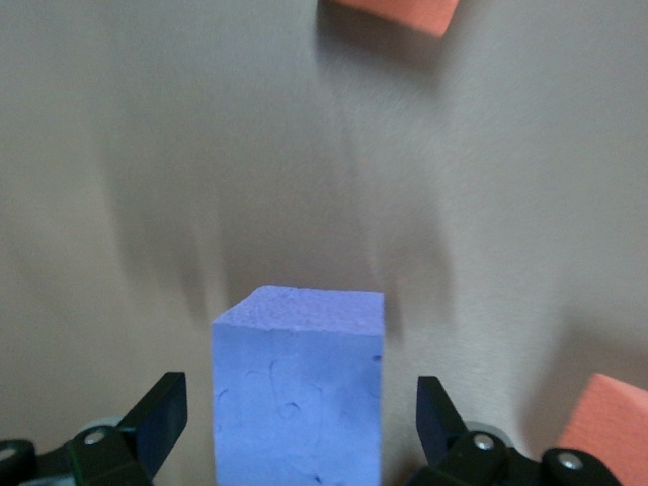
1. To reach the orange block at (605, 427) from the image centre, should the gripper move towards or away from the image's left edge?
away from
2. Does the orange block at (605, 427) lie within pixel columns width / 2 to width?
yes
